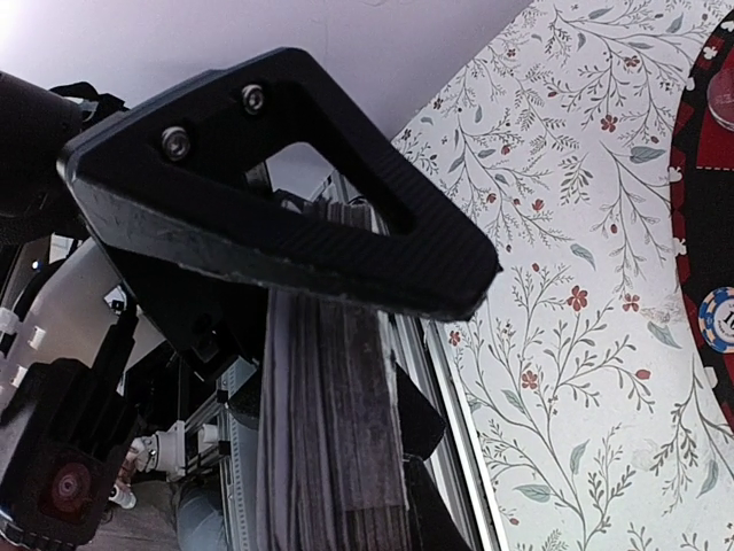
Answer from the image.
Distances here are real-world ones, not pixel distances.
From the point at column 556, row 277 to the point at column 255, row 137 it is 28.9 cm.
The point at column 387, row 57 lies at roughly 50.6 cm from the camera.
The point at column 255, row 137 sits 8.3 cm from the camera.
Of the point at column 556, row 277 and the point at column 286, row 320, the shallower in depth is the point at column 286, row 320.
The camera sees the point at column 648, row 17 at a depth of 26.3 cm.
Seen from the camera, the point at column 306, row 26 lies at a depth of 45.0 cm.
The distance between the lens and the point at column 367, row 32 is 47.0 cm.
